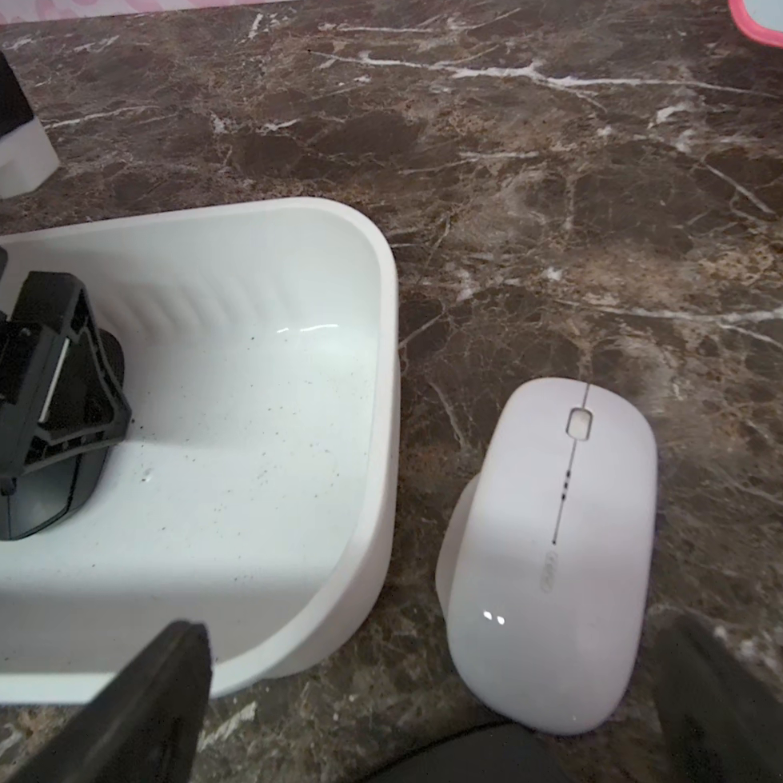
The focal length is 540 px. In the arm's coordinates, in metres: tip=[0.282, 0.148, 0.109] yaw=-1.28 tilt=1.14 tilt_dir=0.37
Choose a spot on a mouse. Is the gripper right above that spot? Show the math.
Mouse: at (543, 568)
Going straight down, the gripper lands at: (478, 718)
Offset right in the image ≈ 0.024 m
Offset up in the image ≈ 0.032 m
Image right, in the arm's axes = (cos(yaw), sin(yaw)) = (cos(-1.28), sin(-1.28)) = (0.287, -0.958)
Image up, in the arm's axes = (-sin(yaw), cos(yaw)) = (0.958, 0.287)
Move = offset right · image right + offset up · image up = 0.024 · (0.287, -0.958) + 0.032 · (0.958, 0.287) = (0.038, -0.014) m
Goal = tip + move = (0.282, 0.148) + (0.038, -0.014) = (0.320, 0.134) m
Distance to move = √(0.038² + (-0.014)²) = 0.040 m
Lined up (within 0.02 m)? 0.040 ≥ 0.02, so no
